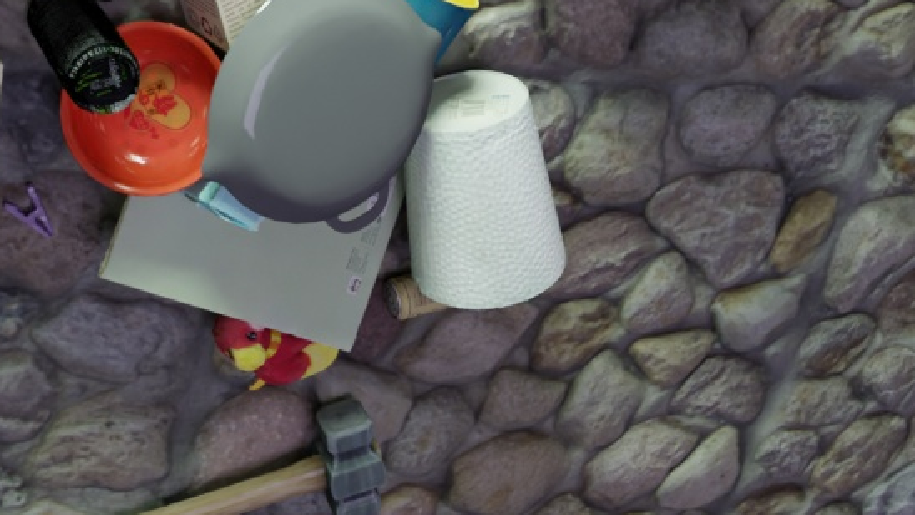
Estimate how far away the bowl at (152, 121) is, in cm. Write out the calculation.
Opposite edges: (139, 20), (139, 196)
True span ≈ 13.2 cm
Span in the image = 196 - 20 = 176 px
Focal length ≈ 1530 px
Depth = focal length * true span / span in the image = 1530 * 13.2 / 176 = 114.8 cm
